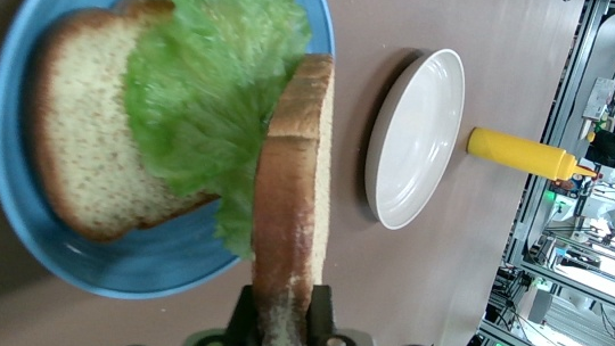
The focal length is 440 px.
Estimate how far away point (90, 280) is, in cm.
19.8
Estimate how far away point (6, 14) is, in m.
0.164
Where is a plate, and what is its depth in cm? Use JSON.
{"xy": [19, 71], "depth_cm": 15.8}
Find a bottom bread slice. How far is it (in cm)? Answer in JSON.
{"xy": [82, 150], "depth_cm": 18.0}
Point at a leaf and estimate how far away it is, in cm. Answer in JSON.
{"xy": [213, 93], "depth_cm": 19.2}
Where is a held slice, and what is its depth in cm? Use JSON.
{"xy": [293, 206], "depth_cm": 12.2}
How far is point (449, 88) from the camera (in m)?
0.517
